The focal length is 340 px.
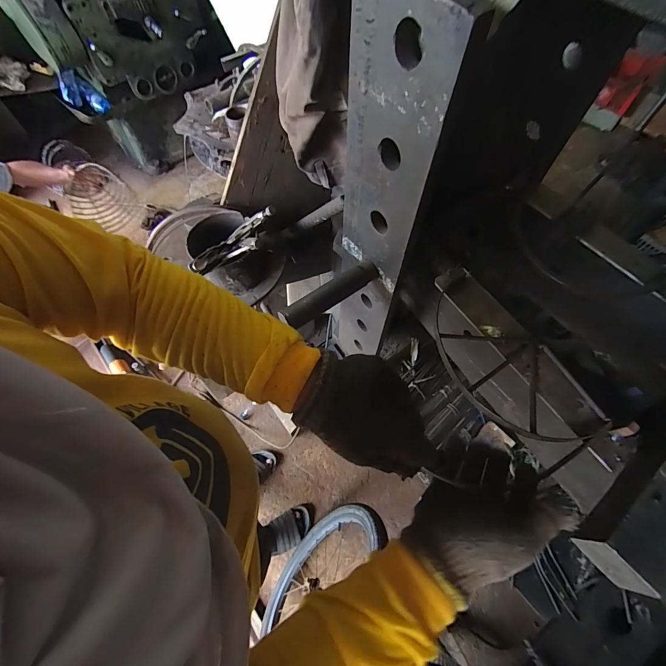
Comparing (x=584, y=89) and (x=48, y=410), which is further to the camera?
(x=584, y=89)

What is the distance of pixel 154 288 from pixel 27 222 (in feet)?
0.30

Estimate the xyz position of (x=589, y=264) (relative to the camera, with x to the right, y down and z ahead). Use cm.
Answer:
(36.4, -9.7, 48.4)

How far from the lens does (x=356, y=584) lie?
0.953 feet

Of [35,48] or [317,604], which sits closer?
[317,604]

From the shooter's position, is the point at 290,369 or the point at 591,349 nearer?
the point at 290,369

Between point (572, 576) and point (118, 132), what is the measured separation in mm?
2534

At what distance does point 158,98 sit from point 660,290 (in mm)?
2097

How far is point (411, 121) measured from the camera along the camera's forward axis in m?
0.30

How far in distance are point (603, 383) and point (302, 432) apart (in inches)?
37.61

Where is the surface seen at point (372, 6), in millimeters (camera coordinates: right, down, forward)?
(31, -260, 271)

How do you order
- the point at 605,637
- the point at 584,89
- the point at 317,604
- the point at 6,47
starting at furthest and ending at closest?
the point at 6,47 > the point at 605,637 > the point at 584,89 > the point at 317,604

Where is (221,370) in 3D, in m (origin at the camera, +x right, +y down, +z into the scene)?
(-0.103, 0.034, 0.314)

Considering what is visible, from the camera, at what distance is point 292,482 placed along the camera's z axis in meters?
1.23

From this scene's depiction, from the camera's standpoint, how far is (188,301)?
0.30 metres

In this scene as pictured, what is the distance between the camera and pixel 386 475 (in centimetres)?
120.5

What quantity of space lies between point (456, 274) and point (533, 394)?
0.17 m

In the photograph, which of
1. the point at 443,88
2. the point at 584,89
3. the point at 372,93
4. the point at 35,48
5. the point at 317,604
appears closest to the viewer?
the point at 443,88

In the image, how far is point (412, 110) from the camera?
293mm

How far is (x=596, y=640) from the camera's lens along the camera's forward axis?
2.310 feet

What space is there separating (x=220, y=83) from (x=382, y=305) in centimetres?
75.0

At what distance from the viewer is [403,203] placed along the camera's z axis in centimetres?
37.0

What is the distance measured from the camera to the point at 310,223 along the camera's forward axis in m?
0.58
